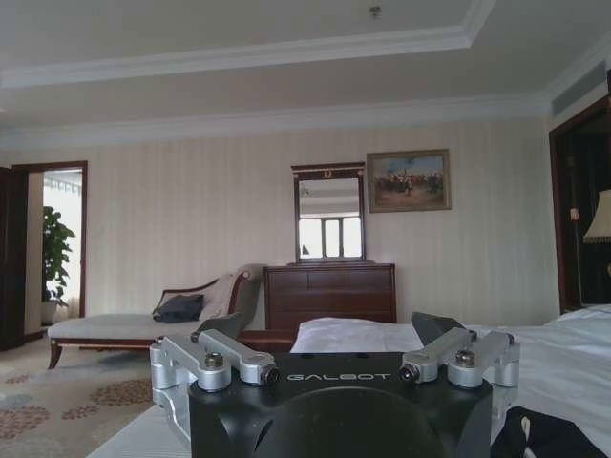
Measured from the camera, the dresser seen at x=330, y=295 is 130.5in away.
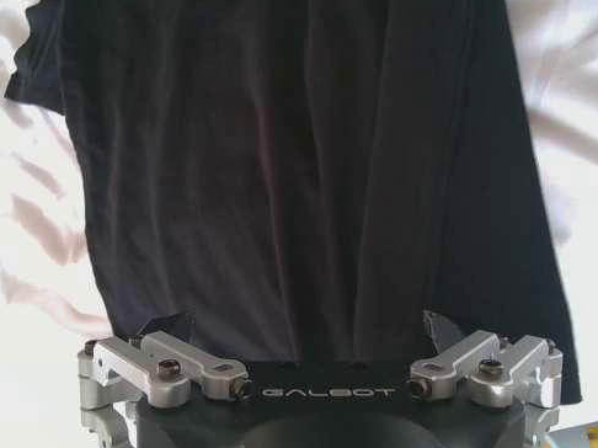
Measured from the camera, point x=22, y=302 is 18.9in away.
